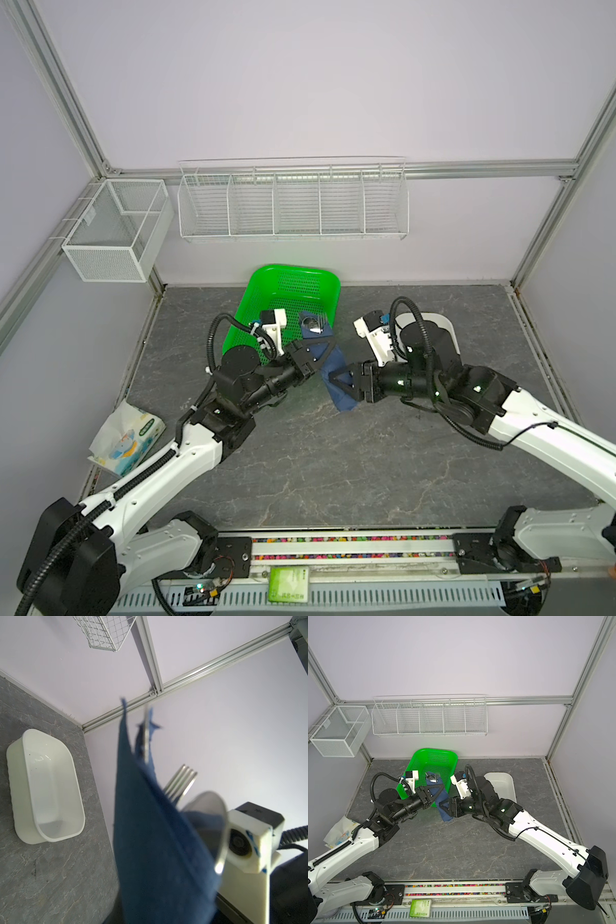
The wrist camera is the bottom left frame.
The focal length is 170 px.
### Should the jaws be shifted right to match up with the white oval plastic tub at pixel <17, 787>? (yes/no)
No

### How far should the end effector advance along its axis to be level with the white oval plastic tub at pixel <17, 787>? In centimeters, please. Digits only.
24.2

